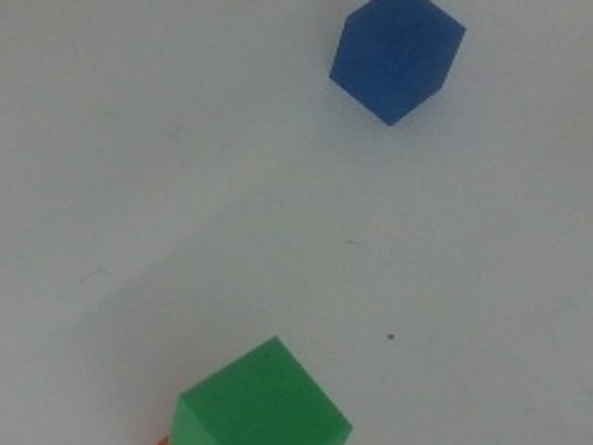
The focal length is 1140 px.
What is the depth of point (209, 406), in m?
0.44
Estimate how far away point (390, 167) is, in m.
0.68
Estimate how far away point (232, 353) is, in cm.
59.1
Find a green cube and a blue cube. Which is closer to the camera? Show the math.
Green cube: pixel (262, 428), depth ~ 43.8 cm
Blue cube: pixel (400, 33), depth ~ 65.6 cm
Depths: 43.8 < 65.6
Closer to the camera: green cube
